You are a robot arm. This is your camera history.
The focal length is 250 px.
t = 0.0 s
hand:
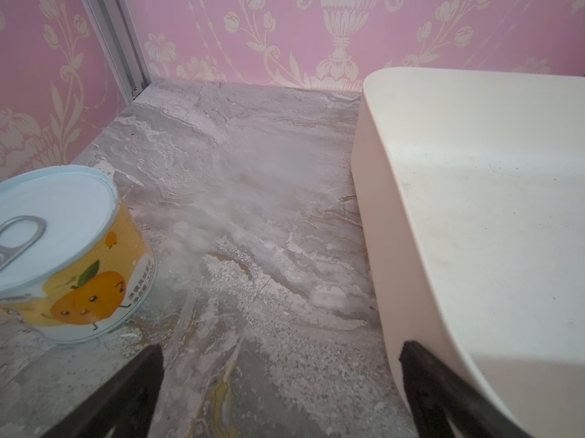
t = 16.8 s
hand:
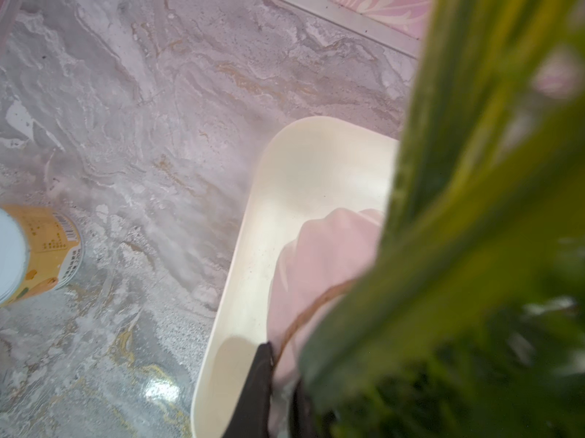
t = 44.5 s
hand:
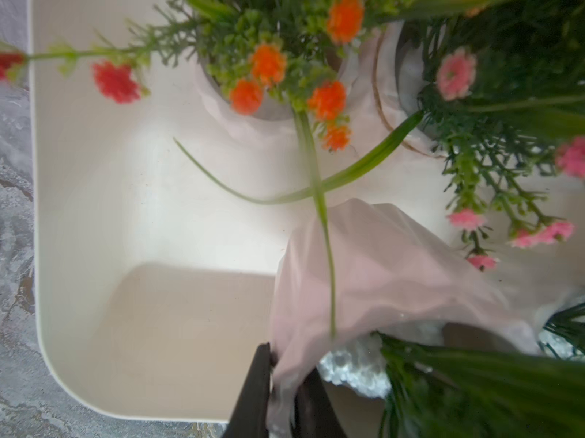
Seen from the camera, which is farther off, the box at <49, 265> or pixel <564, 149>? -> The box at <49, 265>.
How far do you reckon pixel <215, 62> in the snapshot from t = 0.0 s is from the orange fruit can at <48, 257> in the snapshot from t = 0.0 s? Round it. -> 0.37 meters.
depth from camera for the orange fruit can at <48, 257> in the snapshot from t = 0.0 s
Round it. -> 0.11 meters.
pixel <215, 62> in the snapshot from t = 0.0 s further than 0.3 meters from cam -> Yes.
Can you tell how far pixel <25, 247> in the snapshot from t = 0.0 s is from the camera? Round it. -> 0.11 meters.
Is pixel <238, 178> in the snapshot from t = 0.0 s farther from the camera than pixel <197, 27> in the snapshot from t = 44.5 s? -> Yes.
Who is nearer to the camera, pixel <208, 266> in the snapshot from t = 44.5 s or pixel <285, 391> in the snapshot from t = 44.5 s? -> Pixel <285, 391> in the snapshot from t = 44.5 s.
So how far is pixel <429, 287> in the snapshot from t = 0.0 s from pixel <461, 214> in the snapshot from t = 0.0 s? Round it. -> 0.16 meters.
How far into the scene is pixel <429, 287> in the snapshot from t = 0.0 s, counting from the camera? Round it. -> 0.09 meters.
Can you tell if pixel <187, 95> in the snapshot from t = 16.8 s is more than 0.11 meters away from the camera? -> Yes.
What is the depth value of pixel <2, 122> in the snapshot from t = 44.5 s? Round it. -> 0.18 meters.
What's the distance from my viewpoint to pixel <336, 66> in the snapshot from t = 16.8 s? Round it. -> 0.27 meters.
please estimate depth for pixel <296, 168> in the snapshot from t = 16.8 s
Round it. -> 0.26 meters.
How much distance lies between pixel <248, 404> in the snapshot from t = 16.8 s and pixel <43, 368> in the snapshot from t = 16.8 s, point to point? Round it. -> 0.28 meters.
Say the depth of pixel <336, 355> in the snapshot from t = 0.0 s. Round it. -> 0.14 meters.
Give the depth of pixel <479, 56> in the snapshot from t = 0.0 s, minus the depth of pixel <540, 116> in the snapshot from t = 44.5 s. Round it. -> 0.28 meters.
